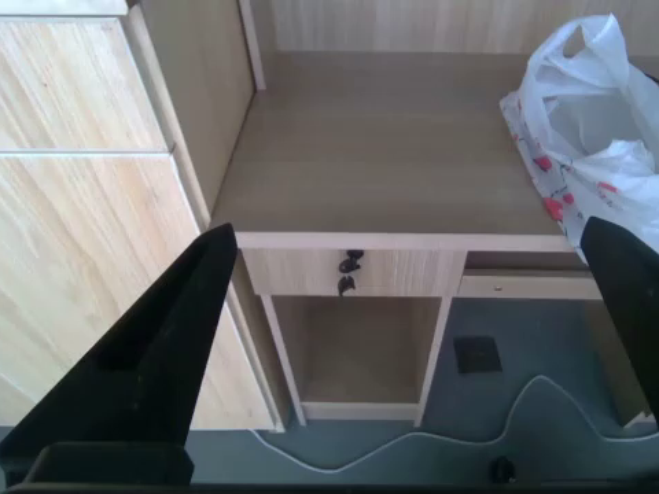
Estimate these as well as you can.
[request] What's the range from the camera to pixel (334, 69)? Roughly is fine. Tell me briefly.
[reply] 77 cm.
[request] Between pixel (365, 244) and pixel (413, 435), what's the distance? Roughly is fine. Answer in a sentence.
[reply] That's roughly 66 cm.
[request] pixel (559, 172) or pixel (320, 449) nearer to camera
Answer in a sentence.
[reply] Pixel (559, 172) is closest.
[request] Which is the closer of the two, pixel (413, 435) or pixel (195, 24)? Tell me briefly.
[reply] Pixel (195, 24), it seems.
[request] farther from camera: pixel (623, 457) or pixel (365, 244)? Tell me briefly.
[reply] pixel (623, 457)
